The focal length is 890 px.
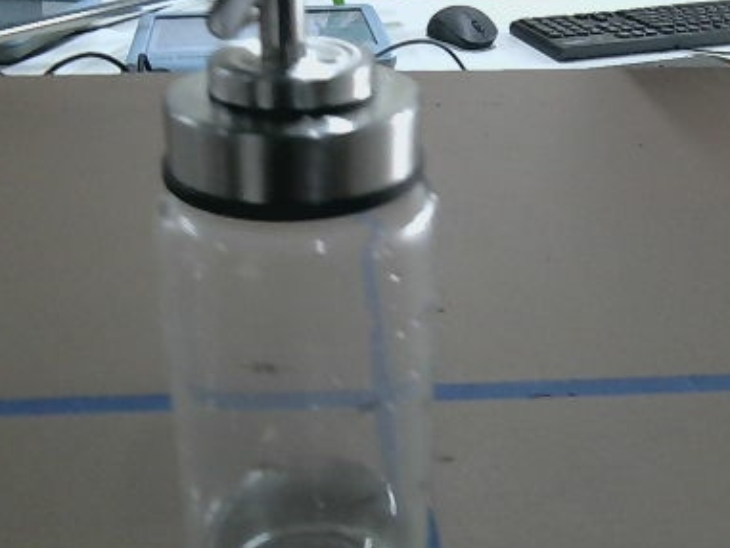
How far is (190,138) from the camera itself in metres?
0.169

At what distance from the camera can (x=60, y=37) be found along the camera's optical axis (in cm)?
105.9

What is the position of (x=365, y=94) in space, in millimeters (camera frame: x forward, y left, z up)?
(171, 0, 35)

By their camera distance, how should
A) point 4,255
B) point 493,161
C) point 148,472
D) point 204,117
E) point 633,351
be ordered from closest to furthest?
1. point 204,117
2. point 148,472
3. point 633,351
4. point 4,255
5. point 493,161

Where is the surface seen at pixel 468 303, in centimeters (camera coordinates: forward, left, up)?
(41.1, -4.8, -1.4)

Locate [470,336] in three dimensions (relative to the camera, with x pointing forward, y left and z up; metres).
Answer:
(0.390, -0.046, -0.027)

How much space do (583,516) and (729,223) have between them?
0.802 ft

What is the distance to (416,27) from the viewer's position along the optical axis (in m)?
1.131

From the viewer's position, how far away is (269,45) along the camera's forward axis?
170mm

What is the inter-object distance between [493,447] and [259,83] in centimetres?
20.4

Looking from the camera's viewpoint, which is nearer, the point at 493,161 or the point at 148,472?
the point at 148,472

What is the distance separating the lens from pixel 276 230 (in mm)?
171

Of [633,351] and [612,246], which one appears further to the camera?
[612,246]

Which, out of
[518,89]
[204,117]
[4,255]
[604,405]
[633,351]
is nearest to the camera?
[204,117]

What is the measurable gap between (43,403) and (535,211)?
0.274 meters

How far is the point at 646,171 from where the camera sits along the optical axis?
1.762 ft

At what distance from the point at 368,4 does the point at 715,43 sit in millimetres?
455

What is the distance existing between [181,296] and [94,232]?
0.995ft

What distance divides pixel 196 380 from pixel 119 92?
0.504 metres

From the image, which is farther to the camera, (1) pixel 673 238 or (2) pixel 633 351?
(1) pixel 673 238

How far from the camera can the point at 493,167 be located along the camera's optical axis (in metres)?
0.542

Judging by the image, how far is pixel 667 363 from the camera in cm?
37.2

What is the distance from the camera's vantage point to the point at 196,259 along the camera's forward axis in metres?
0.179
